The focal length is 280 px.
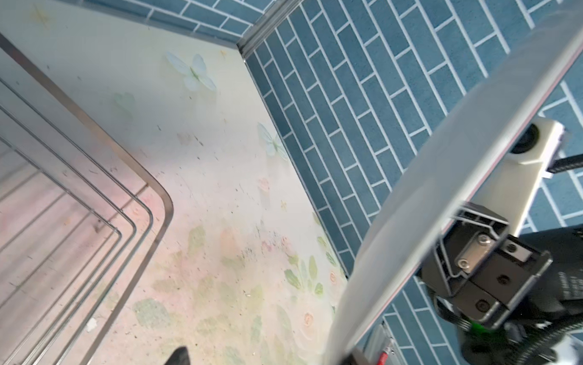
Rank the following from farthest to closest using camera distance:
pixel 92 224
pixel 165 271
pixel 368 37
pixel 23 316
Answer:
pixel 368 37 → pixel 165 271 → pixel 92 224 → pixel 23 316

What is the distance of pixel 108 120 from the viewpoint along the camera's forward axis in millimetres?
373

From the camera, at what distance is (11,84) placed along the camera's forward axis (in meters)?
0.295

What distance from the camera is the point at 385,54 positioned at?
0.681 metres

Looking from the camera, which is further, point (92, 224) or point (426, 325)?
point (426, 325)

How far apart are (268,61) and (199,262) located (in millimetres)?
586

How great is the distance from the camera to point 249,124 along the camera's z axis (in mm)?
645

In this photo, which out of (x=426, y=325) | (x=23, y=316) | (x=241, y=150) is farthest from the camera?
(x=426, y=325)

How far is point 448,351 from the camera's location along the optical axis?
0.741 metres

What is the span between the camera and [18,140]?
0.280m

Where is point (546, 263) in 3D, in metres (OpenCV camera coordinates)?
(0.144, 0.044, 0.178)

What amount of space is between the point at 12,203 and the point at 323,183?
0.664 metres

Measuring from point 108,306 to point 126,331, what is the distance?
0.105 feet

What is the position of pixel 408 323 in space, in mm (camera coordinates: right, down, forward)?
(301, 346, 774)

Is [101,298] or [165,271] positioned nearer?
[101,298]

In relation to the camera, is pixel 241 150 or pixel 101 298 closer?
pixel 101 298

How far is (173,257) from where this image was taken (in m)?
0.371

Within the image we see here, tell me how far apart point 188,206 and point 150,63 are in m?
0.249

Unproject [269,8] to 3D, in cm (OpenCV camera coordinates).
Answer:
(-6.1, -40.6, 73.1)

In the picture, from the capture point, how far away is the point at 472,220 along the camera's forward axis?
0.615 ft

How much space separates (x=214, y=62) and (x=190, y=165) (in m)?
0.282

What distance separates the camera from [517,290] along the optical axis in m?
0.177

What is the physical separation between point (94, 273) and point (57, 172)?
0.115 m
